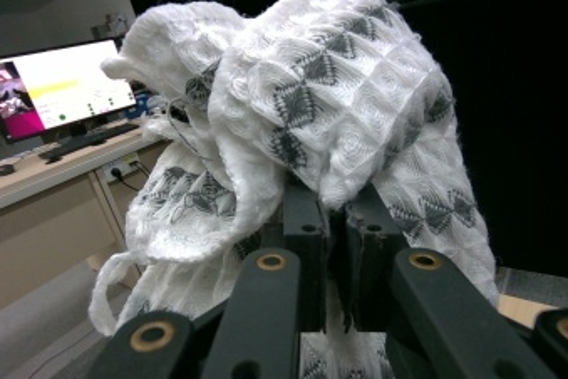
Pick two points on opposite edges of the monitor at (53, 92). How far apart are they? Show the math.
Real size ≈ 37.1 cm
Opposite edges: (45, 48), (60, 129)
Apparent size = √((60 − 45)² + (129 − 48)²) = 82 px
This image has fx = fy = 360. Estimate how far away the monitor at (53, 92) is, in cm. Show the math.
Depth = focal length × real size / apparent size = 360 × 37.1 / 82 = 162.9 cm
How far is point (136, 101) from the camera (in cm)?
198.9
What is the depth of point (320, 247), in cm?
7.8
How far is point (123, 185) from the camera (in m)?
1.639
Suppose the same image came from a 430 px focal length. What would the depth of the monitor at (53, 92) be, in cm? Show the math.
Depth = focal length × real size / apparent size = 430 × 37.1 / 82 = 194.5 cm
